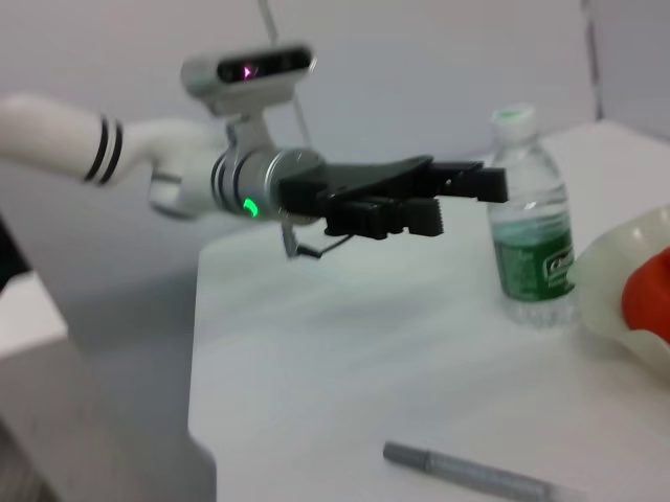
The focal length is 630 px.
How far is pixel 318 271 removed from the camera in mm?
708

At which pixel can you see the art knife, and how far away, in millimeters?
(470, 476), 398 millimeters

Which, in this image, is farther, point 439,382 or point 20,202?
point 20,202

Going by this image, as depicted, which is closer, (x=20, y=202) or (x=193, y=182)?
(x=193, y=182)

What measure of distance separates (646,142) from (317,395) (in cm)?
54.4

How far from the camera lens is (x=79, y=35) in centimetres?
75.7

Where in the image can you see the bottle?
[533,235]

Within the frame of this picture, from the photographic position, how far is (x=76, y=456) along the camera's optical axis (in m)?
1.30

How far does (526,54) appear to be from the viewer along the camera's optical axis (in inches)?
33.85

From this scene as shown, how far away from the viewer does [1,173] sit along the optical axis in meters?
0.79

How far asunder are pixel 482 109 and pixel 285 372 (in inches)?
19.94

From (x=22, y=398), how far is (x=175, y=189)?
2.905ft

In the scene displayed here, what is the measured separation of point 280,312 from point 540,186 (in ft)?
0.98

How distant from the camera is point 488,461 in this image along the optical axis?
16.31 inches

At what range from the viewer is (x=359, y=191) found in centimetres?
39.8

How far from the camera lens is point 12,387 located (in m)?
1.20

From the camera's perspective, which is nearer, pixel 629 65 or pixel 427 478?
pixel 427 478

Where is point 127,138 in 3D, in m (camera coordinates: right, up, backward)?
(-0.173, 0.092, -0.514)

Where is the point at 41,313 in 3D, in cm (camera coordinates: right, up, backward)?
(-58.0, -11.8, -123.5)
